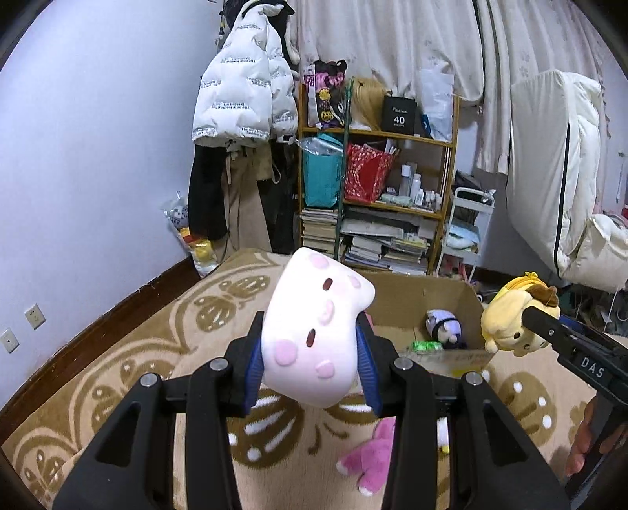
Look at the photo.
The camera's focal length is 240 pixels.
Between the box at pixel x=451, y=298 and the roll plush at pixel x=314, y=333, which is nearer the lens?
roll plush

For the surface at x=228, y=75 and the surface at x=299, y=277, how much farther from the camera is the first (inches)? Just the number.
21.6

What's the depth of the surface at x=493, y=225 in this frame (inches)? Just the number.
42.1

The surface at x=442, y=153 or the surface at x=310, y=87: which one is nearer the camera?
surface at x=310, y=87

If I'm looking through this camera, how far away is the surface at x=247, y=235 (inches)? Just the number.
46.6

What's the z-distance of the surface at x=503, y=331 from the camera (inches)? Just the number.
5.6

